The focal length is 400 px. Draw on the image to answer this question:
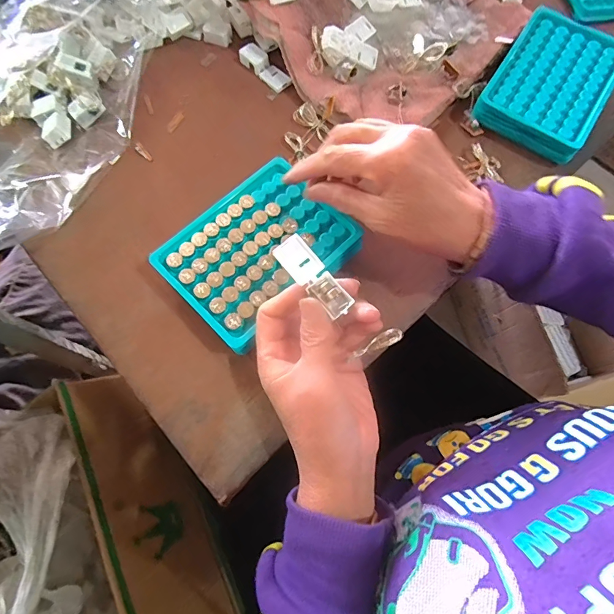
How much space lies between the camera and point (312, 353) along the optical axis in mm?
238

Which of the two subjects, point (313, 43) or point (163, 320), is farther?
point (313, 43)

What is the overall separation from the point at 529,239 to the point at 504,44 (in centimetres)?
26.7

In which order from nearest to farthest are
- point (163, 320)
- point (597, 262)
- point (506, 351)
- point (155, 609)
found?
point (597, 262) → point (163, 320) → point (155, 609) → point (506, 351)

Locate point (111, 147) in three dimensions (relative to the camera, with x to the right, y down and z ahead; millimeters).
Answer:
(-170, -138, 350)

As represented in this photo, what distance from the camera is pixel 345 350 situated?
10.75 inches

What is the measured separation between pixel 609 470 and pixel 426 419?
265 mm

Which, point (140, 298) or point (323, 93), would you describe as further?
point (323, 93)

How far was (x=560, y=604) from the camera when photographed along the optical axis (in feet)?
0.56

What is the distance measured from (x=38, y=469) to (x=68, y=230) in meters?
0.24

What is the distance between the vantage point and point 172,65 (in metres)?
0.39

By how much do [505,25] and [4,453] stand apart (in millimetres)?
667

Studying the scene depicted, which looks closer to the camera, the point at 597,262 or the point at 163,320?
the point at 597,262

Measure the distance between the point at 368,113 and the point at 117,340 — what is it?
0.935 feet

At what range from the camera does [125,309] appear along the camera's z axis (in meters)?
0.31

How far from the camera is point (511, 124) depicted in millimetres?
358

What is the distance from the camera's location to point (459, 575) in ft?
0.64

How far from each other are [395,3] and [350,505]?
17.34 inches

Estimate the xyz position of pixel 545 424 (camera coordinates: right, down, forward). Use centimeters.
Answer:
(15.4, 7.6, 26.1)

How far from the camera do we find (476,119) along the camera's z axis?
0.37 metres

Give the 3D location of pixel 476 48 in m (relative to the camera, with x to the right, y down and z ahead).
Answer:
(0.166, -0.254, 0.396)

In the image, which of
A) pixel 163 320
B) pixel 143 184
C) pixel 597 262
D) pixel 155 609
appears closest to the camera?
pixel 597 262

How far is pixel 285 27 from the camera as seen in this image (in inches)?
14.11
